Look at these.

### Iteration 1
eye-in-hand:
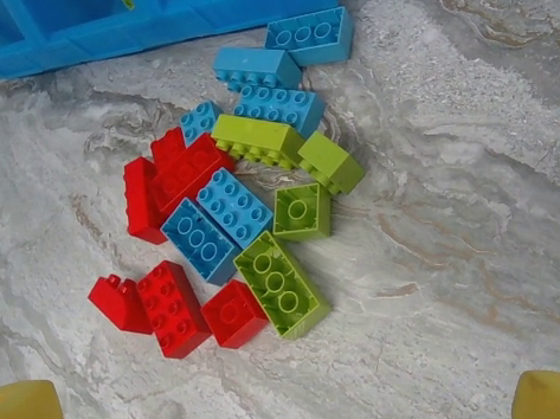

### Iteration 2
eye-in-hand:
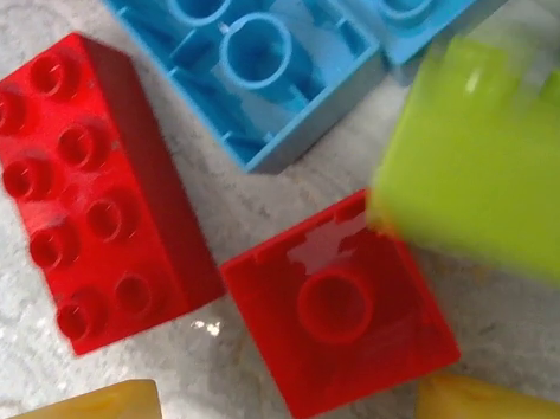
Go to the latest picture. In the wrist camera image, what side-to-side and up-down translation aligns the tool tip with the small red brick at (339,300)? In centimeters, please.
Right by 1.0 centimeters / up by 2.2 centimeters
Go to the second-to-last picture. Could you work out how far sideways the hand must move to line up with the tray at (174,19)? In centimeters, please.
Left by 8.8 centimeters
